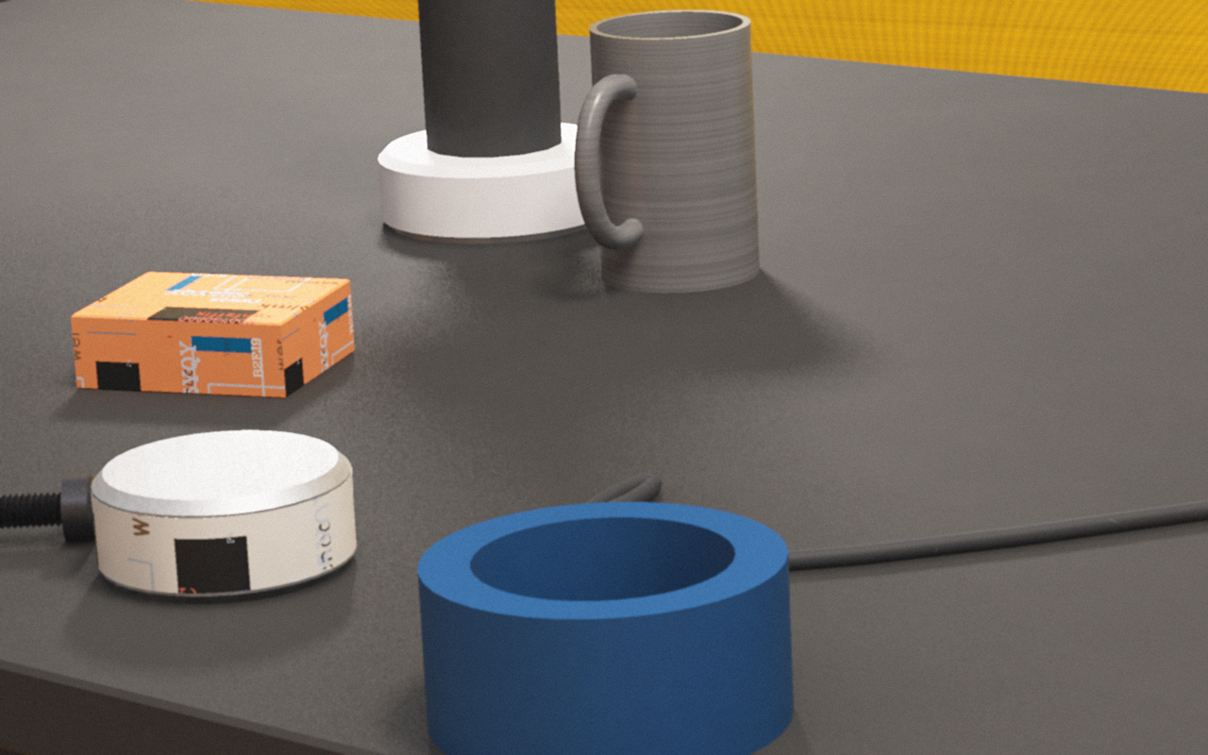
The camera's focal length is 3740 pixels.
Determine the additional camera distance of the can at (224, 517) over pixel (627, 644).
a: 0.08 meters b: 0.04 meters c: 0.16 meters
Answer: c
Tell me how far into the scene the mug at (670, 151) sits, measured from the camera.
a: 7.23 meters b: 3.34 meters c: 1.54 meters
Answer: c
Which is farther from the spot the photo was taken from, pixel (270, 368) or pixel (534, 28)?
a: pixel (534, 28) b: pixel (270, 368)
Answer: a
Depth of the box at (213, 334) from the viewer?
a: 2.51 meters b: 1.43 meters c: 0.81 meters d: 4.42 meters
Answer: b
